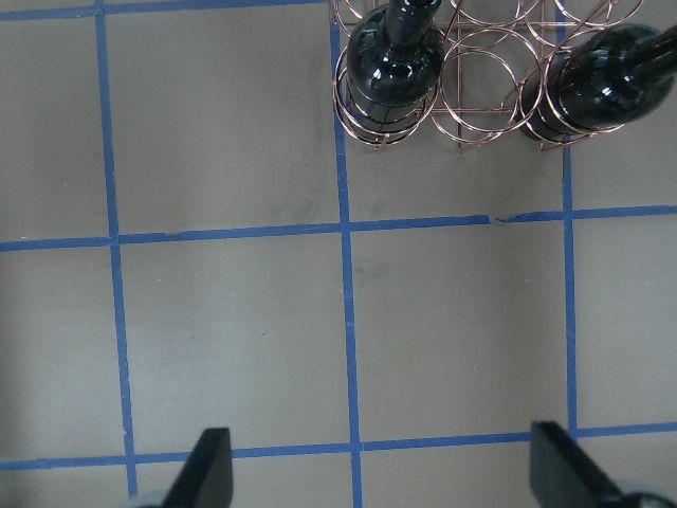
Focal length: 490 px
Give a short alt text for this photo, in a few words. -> Dark bottles in a copper-coloured wire rack
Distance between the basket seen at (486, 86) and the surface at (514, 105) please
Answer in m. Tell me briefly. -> As the crow flies, the basket seen at (486, 86) to the surface at (514, 105) is 0.055 metres.
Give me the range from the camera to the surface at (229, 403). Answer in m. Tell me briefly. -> The distance from the camera to the surface at (229, 403) is 0.529 metres.
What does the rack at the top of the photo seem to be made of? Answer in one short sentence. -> It seems to be made of thin, copper-coloured metal wire.
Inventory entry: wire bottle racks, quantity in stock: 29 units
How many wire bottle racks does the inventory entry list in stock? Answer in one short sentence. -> The entry lists 29 units in stock.
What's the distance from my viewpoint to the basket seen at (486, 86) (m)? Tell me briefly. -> In this image, the depth of the basket seen at (486, 86) is roughly 0.513 metres.
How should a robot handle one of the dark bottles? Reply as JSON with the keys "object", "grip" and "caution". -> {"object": "dark bottle", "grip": "hold the neck firmly but gently", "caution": "lift it slowly clear of the wire rings and avoid knocking it, as it may be breakable"}
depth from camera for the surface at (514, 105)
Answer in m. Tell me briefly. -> The depth of the surface at (514, 105) is 0.471 metres.
